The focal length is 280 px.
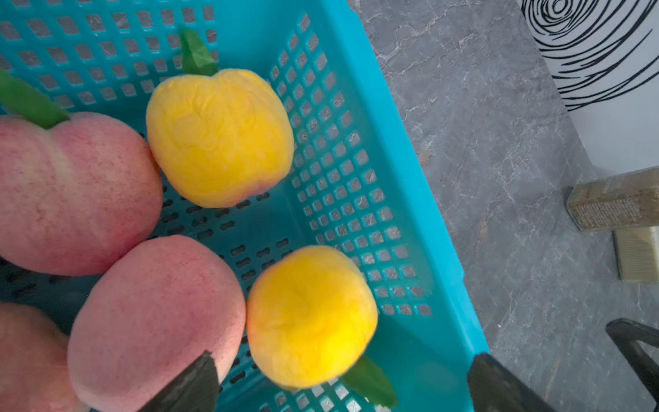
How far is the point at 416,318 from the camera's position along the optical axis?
0.511ft

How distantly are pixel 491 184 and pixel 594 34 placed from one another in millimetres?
289

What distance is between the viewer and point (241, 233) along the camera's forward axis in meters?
0.203

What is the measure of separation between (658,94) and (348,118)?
19.02 inches

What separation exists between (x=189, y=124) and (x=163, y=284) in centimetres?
7.0

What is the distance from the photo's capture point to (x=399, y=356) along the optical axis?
0.542 ft

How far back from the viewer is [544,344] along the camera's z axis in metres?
0.297

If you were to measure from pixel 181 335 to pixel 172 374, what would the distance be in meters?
0.014

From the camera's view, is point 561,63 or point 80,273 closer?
point 80,273

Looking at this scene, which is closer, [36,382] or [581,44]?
[36,382]

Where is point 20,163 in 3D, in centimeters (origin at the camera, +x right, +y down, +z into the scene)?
(-11.5, -1.5, 10.9)

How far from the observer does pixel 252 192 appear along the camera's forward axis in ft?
0.532

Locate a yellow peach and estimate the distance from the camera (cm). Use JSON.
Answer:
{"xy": [312, 317], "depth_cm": 13.5}

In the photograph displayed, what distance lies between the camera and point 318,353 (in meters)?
0.133

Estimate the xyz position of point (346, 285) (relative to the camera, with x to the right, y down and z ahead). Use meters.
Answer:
(0.010, 0.040, 0.146)

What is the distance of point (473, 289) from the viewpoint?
0.897 ft

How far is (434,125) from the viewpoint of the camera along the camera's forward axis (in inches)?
11.39

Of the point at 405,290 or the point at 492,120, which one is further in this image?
the point at 492,120
